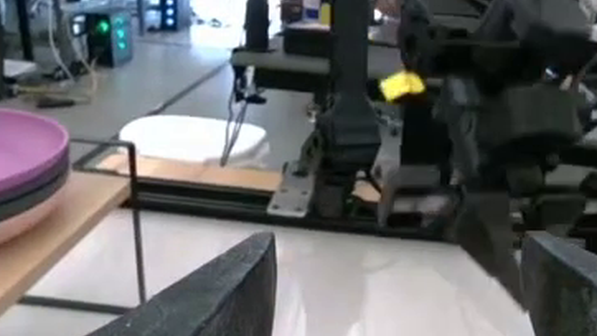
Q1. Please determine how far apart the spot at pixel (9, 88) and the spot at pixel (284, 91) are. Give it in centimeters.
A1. 355.3 cm.

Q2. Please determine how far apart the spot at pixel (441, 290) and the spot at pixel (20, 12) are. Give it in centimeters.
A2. 456.9 cm.

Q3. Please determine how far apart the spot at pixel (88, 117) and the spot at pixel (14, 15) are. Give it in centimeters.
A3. 147.3 cm.

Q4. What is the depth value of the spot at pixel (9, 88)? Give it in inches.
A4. 156.4 in.

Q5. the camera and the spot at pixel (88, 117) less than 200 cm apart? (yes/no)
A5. No.

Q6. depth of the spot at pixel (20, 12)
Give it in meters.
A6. 4.318 m.

